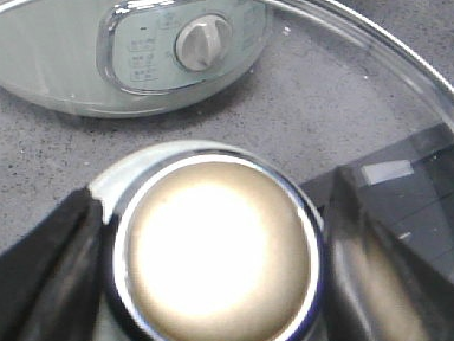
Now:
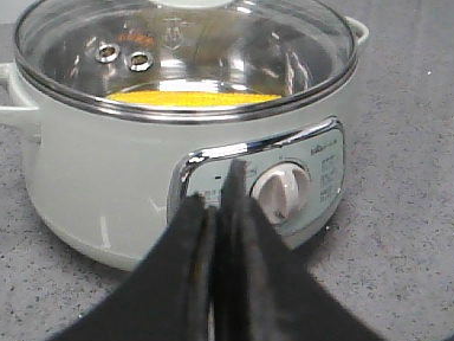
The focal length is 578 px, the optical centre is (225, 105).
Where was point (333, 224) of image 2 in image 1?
[257, 68]
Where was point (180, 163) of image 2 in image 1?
[106, 14]
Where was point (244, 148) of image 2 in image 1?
[169, 0]
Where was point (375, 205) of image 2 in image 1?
[298, 48]
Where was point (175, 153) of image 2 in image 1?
[101, 4]
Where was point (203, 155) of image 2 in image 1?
[130, 7]
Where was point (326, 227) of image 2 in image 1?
[250, 71]
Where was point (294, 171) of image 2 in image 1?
[217, 22]
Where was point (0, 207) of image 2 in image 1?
out of view
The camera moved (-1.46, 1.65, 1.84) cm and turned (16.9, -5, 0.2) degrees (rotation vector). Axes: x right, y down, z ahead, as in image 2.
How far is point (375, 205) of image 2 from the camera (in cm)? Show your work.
Match in image 1: (298, 48)
Lens distortion: small
Without the rotation = (298, 48) rotated by (-16.9, 5, -0.2) degrees = (352, 220)
Shift in x = 352 - 375 = -23 px
Pixels from centre = 352 - 225 = 127 px
Depth = (focal length * move right - pixels from centre * move ahead) / shift = (578 * (-1.46) - 127 * 1.84) / (-23) = (-843.88 - 233.68) / (-23) = -1077.56 / (-23) = 46.9 cm
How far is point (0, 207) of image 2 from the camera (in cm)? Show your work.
Match in image 1: out of view, so can't triangulate
Depth by eye: about 45.4 cm
